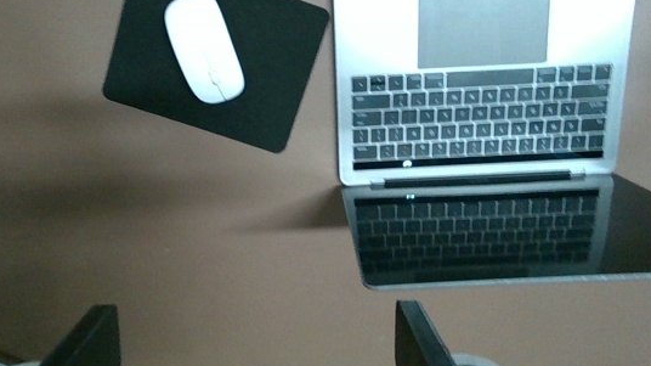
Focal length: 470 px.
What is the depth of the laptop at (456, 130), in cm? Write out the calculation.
Real size ≈ 30.3 cm
Opposite edges: (338, 136), (620, 122)
Size in the image = √((620 − 338)² + (136 − 122)²) = 282 px
Depth = focal length × real size / size in the image = 470 × 30.3 / 282 = 50.5 cm
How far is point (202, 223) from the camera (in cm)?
53.9
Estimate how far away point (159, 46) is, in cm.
49.4
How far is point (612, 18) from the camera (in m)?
0.476
